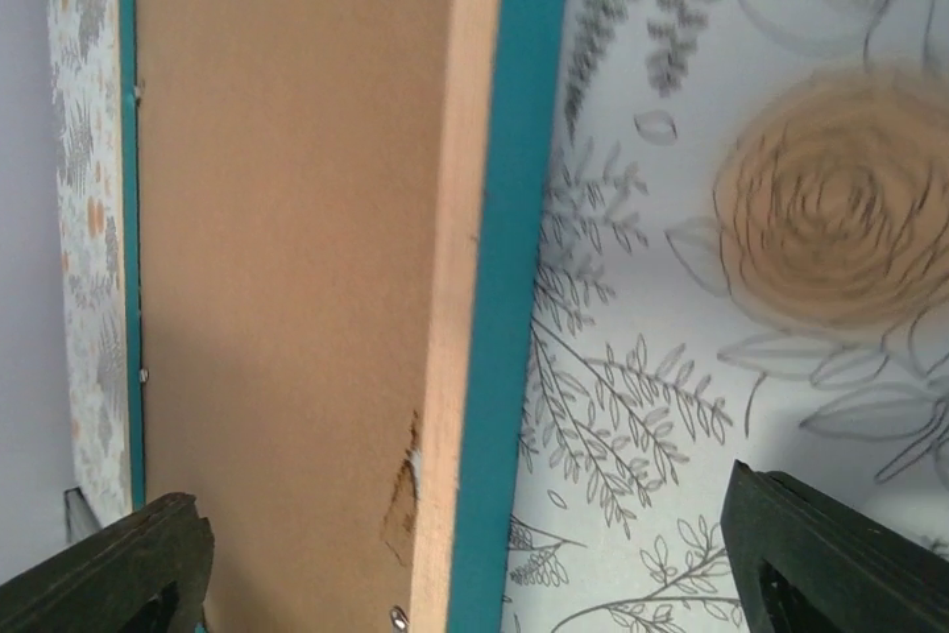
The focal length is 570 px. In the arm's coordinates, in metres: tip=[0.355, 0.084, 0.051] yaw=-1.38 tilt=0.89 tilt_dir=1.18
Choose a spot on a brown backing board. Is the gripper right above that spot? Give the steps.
Brown backing board: at (294, 86)
Where the gripper would land: (604, 476)
Gap right in the picture: about -0.121 m
Gap up in the picture: about 0.120 m
Picture right, in the arm's axes = (cos(yaw), sin(yaw)) = (cos(-1.38), sin(-1.38)) = (0.190, -0.982)
Picture up, in the arm's axes = (-sin(yaw), cos(yaw)) = (0.982, 0.190)
Move = gap right * picture right + gap up * picture up = -0.121 * (0.190, -0.982) + 0.120 * (0.982, 0.190) = (0.095, 0.142) m
New position = tip + move = (0.355, 0.084) + (0.095, 0.142) = (0.450, 0.226) m
Length of the move = sqrt(0.095^2 + 0.142^2) = 0.171 m
Lined up (within 0.02 m)? 0.171 >= 0.02, so no
